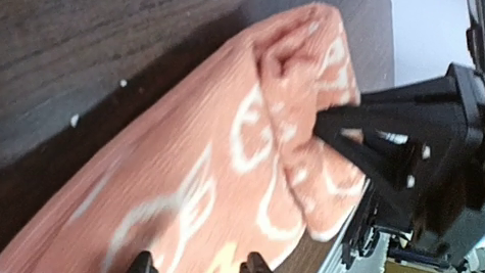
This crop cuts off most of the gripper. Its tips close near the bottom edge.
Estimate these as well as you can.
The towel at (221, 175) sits 0.04 meters from the gripper's fingertips.
